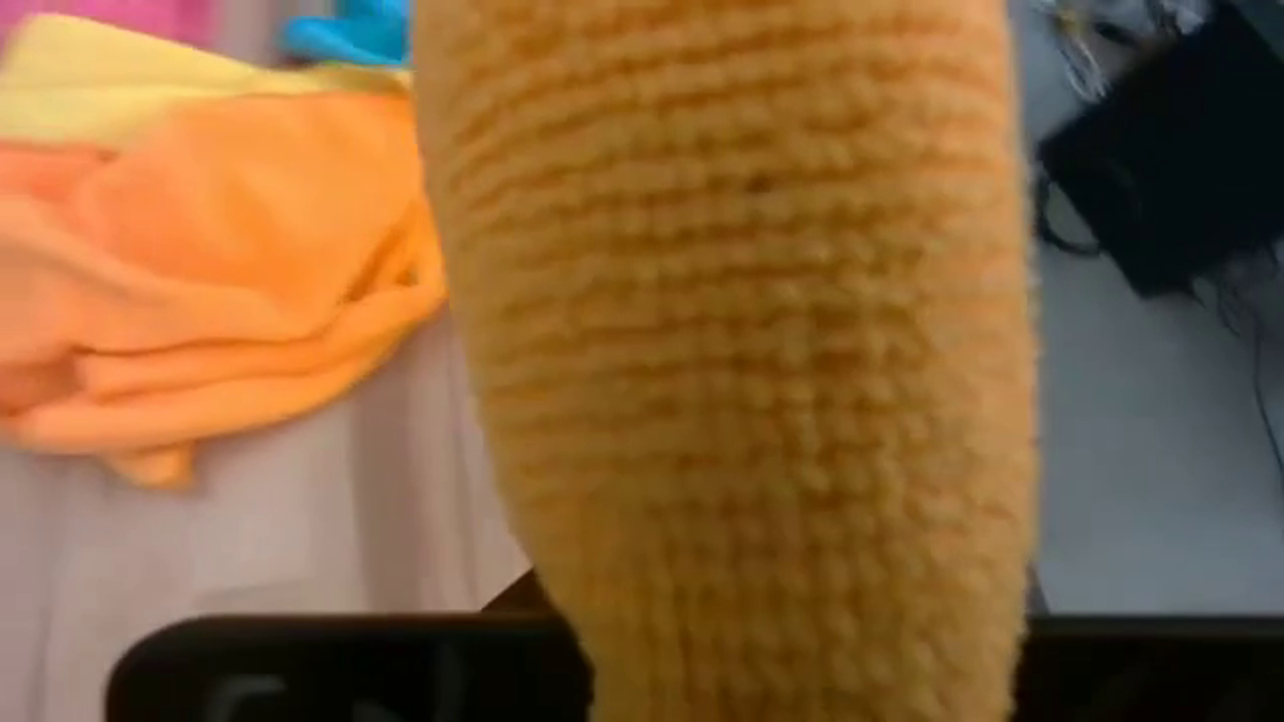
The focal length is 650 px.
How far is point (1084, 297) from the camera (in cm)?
190.9
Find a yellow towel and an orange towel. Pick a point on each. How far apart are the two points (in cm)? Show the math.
Yellow towel: at (95, 79), depth ≈ 31.2 cm
Orange towel: at (221, 269), depth ≈ 29.7 cm
Offset in the image plane ≈ 11.8 cm
Depth offset = 31.2 − 29.7 = 1.5 cm
Straight-line distance = √(offset in the image plane² + depth offset²) = √(11.8² + 1.5²) = 11.9 cm
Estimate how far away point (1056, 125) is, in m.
1.971
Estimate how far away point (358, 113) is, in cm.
34.3
